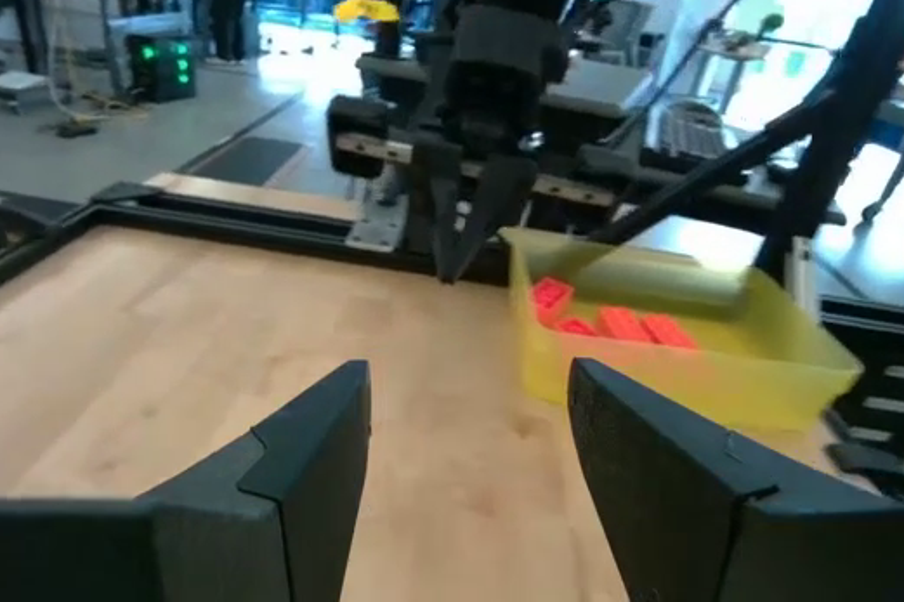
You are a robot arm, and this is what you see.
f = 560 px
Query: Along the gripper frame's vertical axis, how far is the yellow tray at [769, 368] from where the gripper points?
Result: 137 millimeters down
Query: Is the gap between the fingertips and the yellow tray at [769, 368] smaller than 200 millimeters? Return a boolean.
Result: False
